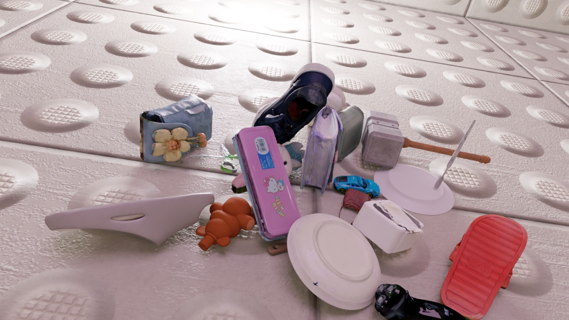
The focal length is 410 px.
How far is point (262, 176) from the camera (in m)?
0.72
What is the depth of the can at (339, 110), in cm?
114.2
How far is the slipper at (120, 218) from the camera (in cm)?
68.5
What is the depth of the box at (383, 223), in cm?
76.2
